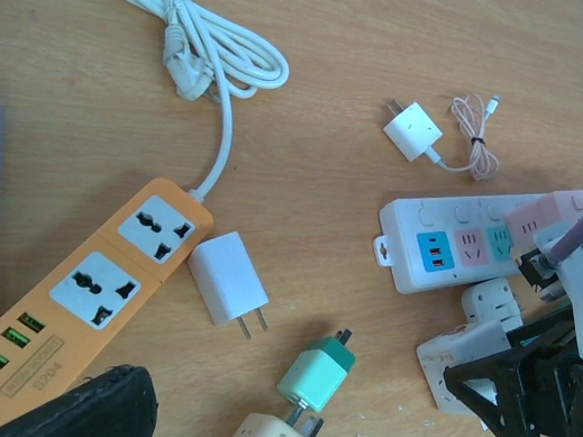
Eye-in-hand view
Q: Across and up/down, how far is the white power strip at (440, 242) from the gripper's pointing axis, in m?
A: 0.069 right, 0.099 down
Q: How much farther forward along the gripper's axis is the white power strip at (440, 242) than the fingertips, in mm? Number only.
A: 271
